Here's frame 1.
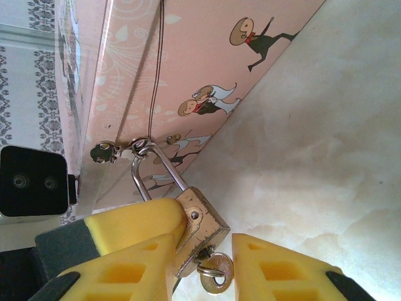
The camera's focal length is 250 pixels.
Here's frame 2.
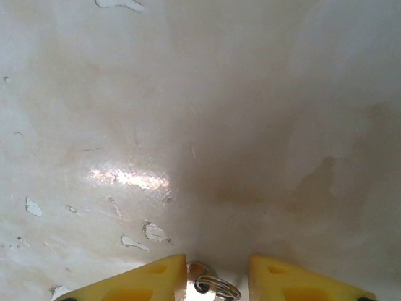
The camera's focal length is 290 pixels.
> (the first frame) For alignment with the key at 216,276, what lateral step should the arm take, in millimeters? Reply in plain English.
6 millimetres to the right.
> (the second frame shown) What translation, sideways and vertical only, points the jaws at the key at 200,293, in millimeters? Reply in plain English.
6 millimetres to the left and 13 millimetres down in the gripper's frame.
